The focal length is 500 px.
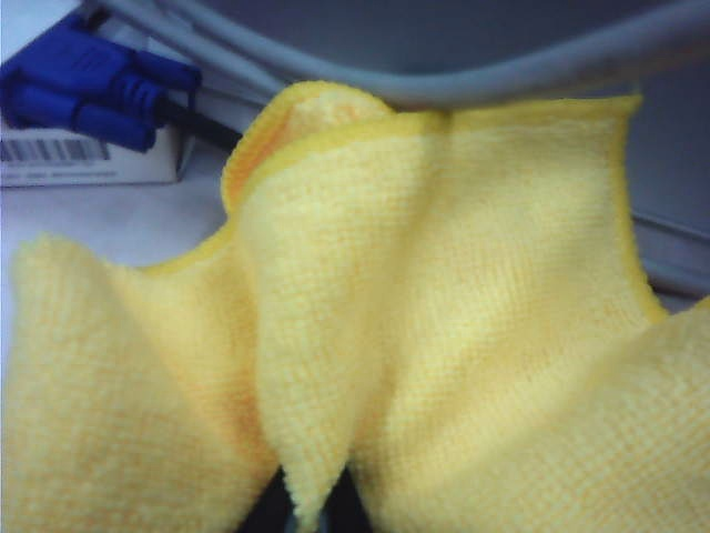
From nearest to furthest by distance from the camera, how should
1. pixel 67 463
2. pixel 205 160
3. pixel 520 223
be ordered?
pixel 67 463 < pixel 520 223 < pixel 205 160

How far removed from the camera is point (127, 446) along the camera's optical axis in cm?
8.5

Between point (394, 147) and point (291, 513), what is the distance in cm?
7.4

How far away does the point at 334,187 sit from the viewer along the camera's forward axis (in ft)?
0.338

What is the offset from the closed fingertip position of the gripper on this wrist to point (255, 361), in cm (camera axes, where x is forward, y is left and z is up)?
(1.1, 1.4, 1.7)

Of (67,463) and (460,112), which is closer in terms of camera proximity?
(67,463)

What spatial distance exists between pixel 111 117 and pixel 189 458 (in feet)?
0.288

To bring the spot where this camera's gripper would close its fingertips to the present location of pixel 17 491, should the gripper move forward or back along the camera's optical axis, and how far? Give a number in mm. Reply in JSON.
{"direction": "back", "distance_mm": 20}

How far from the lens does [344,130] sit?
0.108m

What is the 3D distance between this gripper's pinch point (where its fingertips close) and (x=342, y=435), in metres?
0.009

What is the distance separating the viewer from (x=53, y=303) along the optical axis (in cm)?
8.9

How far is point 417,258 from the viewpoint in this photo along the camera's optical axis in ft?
0.384

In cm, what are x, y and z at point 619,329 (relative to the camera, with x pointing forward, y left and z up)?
(12.5, -6.4, -1.6)

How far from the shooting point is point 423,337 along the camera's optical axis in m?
0.113

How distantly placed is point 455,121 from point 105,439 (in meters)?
0.102

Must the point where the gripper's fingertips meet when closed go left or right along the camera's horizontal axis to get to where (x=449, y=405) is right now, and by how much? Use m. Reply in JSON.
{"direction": "right", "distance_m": 0.028}

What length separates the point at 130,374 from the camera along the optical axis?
9.2 cm

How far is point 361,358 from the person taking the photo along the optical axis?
101 mm

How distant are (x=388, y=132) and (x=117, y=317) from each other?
0.067 metres

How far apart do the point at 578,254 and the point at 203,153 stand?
11.7cm

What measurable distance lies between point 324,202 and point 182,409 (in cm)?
4.8

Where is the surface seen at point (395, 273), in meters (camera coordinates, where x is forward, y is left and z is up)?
(0.112, -0.008, -0.002)

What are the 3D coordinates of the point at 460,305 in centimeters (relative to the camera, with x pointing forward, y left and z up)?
(11.8, -2.3, -1.0)

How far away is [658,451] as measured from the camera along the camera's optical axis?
0.298 feet

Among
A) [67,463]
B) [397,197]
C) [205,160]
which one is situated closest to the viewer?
[67,463]

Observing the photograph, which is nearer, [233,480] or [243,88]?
[233,480]

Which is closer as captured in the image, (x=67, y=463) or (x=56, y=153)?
(x=67, y=463)
